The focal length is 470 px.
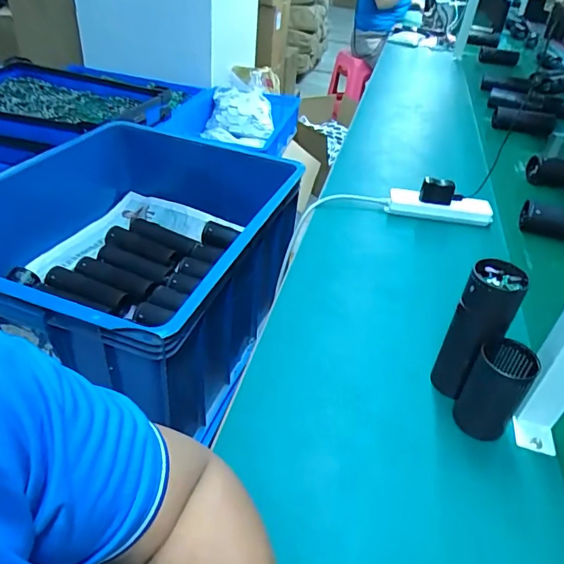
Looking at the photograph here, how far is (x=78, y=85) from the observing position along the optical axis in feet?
5.217

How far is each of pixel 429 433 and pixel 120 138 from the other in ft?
2.994

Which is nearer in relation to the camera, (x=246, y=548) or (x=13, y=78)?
(x=246, y=548)

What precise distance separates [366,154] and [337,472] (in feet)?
2.713

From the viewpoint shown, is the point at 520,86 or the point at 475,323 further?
the point at 520,86

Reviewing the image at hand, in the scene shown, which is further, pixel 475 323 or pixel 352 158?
pixel 352 158

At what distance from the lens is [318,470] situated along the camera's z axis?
462 millimetres

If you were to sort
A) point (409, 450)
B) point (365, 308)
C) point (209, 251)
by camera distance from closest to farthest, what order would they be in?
point (409, 450) → point (365, 308) → point (209, 251)

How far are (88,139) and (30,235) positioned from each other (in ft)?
1.039

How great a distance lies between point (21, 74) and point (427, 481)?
174.8 cm

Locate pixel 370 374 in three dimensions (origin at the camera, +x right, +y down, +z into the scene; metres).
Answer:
(0.106, 0.110, 0.564)

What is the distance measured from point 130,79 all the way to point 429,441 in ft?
5.829

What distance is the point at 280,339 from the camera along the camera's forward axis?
62.6cm

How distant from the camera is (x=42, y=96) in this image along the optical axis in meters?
1.500

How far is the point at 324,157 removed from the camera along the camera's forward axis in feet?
7.027

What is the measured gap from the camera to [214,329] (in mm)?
766

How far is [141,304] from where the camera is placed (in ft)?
2.876

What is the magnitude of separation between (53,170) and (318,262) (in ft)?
2.546

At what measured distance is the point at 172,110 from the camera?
5.240 ft

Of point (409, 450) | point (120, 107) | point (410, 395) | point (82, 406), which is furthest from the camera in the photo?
point (120, 107)

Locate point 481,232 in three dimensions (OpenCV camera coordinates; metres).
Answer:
(0.363, -0.090, 0.855)

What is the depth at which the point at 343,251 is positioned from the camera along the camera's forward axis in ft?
2.463

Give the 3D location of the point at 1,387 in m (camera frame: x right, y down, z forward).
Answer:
(-0.128, 0.048, 0.215)
